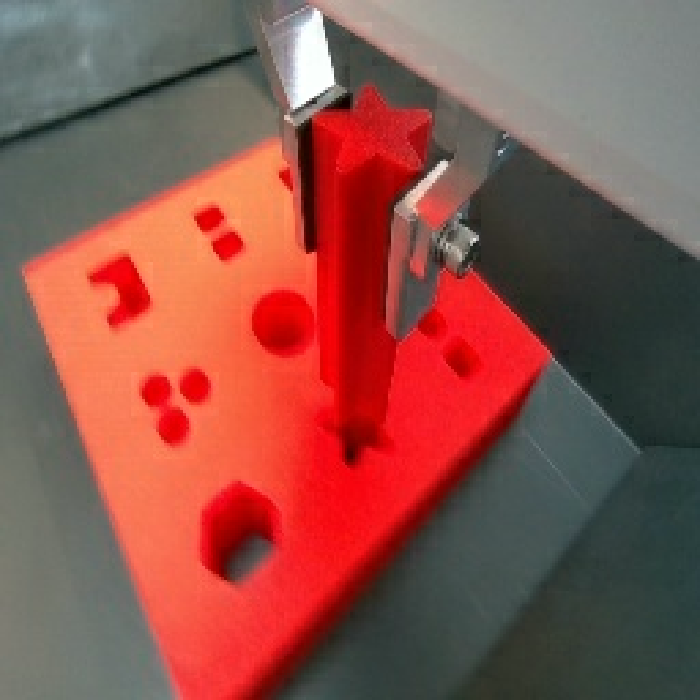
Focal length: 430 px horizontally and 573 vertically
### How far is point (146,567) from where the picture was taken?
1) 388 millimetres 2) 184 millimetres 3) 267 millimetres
2

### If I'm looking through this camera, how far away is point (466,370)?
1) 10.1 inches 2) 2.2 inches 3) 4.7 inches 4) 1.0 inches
1

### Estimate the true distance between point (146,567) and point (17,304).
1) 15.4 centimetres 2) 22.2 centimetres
2

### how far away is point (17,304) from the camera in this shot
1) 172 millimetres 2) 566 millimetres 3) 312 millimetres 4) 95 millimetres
3

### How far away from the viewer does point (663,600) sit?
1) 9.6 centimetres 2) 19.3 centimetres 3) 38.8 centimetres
2

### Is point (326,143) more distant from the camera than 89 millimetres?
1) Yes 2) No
1

